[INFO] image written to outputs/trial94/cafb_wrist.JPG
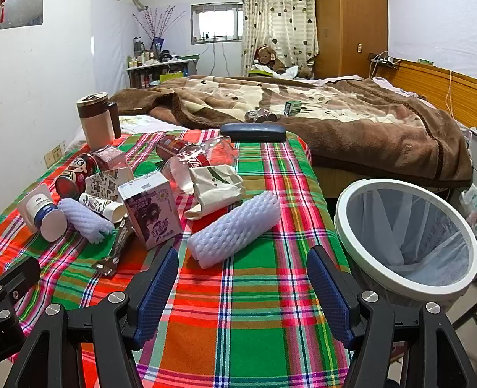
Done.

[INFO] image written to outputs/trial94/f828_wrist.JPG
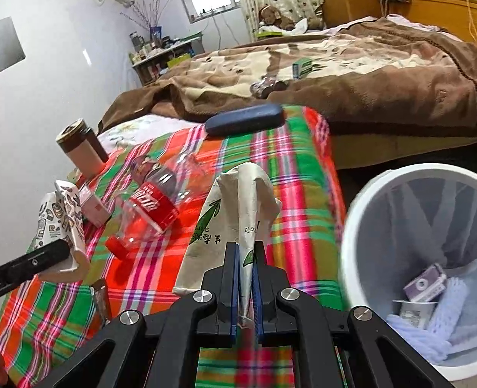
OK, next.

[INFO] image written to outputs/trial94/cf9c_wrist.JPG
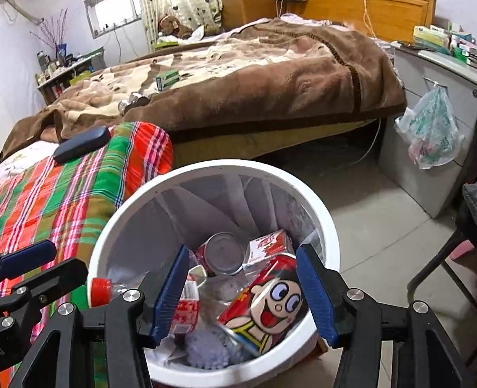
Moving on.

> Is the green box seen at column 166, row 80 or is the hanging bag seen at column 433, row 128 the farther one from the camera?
the green box
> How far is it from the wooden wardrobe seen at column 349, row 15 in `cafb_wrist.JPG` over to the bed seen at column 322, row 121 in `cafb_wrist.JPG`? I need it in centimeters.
approx. 172.9cm
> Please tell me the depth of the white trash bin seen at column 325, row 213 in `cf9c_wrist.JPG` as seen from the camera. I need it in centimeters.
approx. 19.9cm
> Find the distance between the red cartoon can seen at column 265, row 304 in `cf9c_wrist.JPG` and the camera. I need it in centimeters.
approx. 16.1cm
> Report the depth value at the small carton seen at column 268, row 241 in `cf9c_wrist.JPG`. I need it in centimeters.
approx. 27.1cm
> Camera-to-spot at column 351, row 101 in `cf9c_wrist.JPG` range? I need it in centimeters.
approx. 67.2cm
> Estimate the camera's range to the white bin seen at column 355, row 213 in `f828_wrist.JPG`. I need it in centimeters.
approx. 21.0cm
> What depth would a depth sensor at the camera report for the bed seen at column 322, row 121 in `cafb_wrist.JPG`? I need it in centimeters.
approx. 76.3cm
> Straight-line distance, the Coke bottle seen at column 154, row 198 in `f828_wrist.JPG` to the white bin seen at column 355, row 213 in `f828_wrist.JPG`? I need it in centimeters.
approx. 20.9cm
